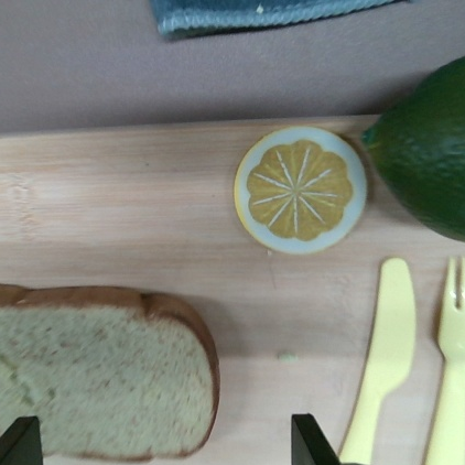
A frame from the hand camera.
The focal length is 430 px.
the cutting board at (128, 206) side-to-side offset from the fingertips	left 0.022 metres
remaining end effector advance to the slice at (112, 366)	0.067 metres
TCP lateral offset to the slice at (112, 366)	left 0.033 metres
depth at the cutting board	0.209 metres
